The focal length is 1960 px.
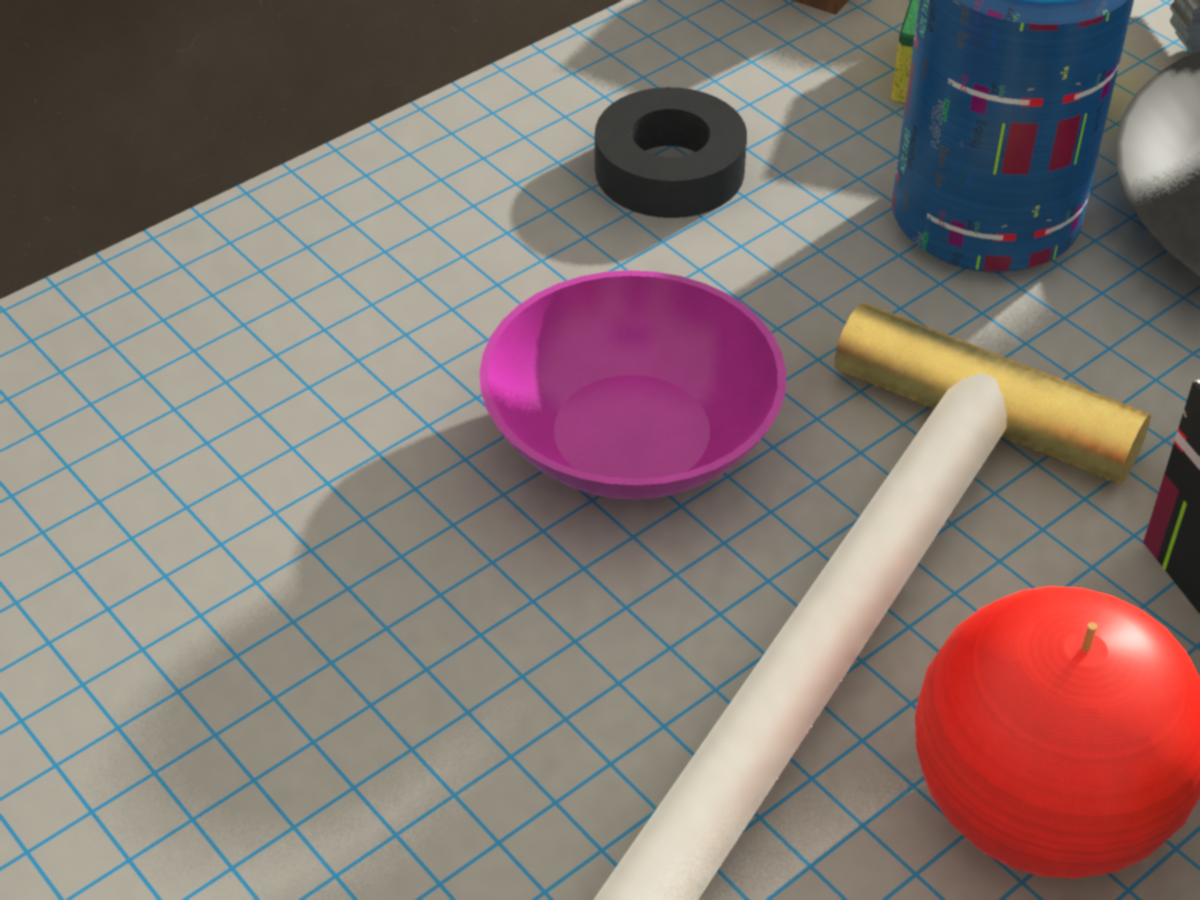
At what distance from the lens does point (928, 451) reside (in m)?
0.663

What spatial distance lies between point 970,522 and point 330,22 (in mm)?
455

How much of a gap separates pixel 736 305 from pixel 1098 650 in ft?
0.703

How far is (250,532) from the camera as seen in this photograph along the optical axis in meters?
0.672

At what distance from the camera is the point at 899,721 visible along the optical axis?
2.026ft

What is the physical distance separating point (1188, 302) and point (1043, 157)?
0.089 m

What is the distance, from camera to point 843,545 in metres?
0.640

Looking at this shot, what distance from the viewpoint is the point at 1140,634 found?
54.7 centimetres

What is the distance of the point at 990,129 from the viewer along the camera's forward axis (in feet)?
2.329

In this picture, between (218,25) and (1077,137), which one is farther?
(218,25)

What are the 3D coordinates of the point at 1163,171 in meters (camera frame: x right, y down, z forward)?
(0.227, -0.112, 0.786)

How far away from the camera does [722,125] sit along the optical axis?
2.619ft

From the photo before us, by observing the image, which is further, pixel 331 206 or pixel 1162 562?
pixel 331 206

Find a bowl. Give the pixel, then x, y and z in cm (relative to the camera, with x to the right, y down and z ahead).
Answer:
[632,382], at (1.2, -2.5, 71.7)

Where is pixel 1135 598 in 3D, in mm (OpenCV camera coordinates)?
(178, 49, 652)

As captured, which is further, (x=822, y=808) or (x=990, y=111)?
(x=990, y=111)

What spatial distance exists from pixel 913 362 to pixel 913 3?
207mm

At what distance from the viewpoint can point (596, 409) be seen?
707 mm
